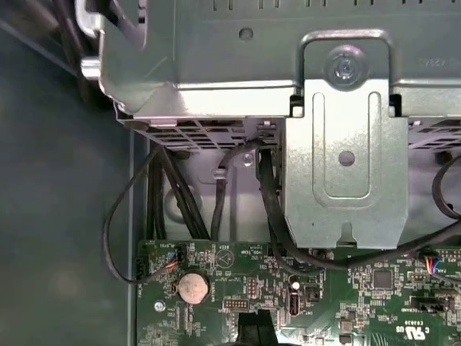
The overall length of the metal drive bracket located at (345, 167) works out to 0.085 m.
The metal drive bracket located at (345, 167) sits 0.125 m from the camera.
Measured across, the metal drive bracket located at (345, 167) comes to 0.048 m.
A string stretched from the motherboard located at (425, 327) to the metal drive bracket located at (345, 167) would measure 0.143 m.
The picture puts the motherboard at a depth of 0.199 m.
